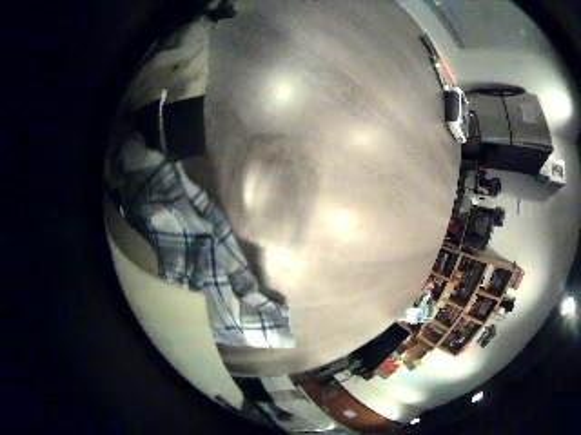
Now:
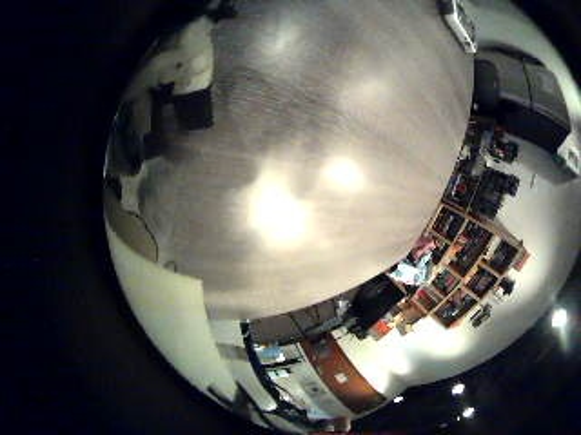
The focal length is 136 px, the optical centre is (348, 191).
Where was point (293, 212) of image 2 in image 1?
[363, 308]
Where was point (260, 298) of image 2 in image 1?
[328, 353]
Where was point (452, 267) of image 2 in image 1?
[453, 300]
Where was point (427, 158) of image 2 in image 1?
[426, 249]
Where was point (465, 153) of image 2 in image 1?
[452, 195]
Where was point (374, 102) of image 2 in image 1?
[404, 245]
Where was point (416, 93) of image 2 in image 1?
[424, 222]
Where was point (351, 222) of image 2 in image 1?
[386, 301]
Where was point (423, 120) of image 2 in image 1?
[426, 232]
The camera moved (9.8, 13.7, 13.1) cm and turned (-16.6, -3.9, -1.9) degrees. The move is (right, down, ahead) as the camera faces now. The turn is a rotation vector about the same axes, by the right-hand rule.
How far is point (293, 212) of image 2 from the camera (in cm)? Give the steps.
Match in image 1: (363, 308)
Lens distortion: too large to triangulate
Depth ≈ 13.6 cm
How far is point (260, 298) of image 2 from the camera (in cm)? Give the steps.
Match in image 1: (328, 353)
Lens distortion: too large to triangulate
Depth ≈ 15.5 cm
